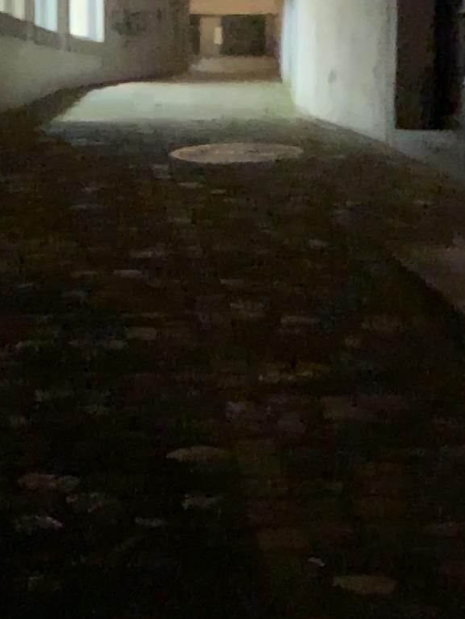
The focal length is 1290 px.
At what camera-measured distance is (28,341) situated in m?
3.36

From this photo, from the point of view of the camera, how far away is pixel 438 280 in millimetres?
3832

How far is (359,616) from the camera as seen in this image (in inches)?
84.2

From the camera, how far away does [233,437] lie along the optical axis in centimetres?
280

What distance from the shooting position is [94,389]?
3.05m

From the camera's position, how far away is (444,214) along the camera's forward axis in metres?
4.94

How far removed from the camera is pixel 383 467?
2.66 metres

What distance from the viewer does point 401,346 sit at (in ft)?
11.0
